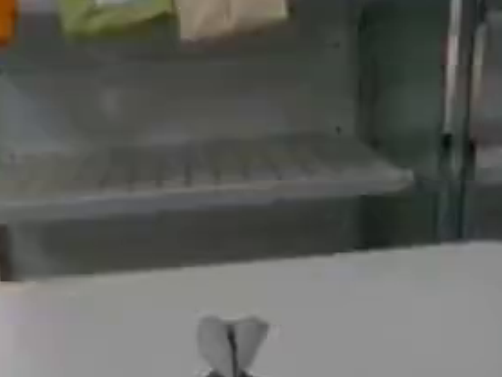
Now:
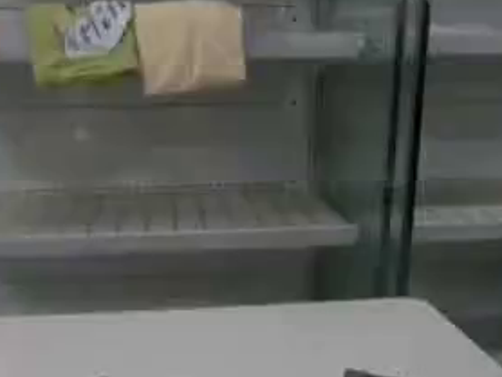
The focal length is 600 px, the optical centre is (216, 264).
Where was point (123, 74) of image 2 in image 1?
[156, 20]
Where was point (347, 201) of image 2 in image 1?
[398, 146]
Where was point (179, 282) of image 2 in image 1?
[223, 240]
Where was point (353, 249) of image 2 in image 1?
[405, 197]
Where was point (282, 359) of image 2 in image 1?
[353, 315]
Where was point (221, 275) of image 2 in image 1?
[265, 230]
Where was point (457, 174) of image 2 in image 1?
out of view
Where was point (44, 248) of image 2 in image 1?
[83, 209]
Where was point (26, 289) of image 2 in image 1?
[67, 254]
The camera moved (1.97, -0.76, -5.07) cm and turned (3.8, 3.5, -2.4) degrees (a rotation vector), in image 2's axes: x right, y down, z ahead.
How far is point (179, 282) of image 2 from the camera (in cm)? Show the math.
In image 1: (223, 240)
Lens distortion: small
Without the rotation = (223, 240) rotated by (-3.8, -3.5, 2.4) degrees = (186, 279)
Shift in x = 186 - 179 = 7 px, too small to triangulate
Estimated depth: about 157.2 cm
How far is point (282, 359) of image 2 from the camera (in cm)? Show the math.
In image 1: (353, 315)
Lens distortion: small
Without the rotation = (353, 315) rotated by (-3.8, -3.5, 2.4) degrees = (313, 359)
Shift in x = 313 - 282 = 31 px
Pixels from centre = 313 - 216 = 97 px
Depth = (focal length * move right - pixels from centre * move ahead) / shift = (600 * 1.97 - 97 * (-5.07)) / 31 = (1182 - (-491.79)) / 31 = 1673.79 / 31 = 54.0 cm
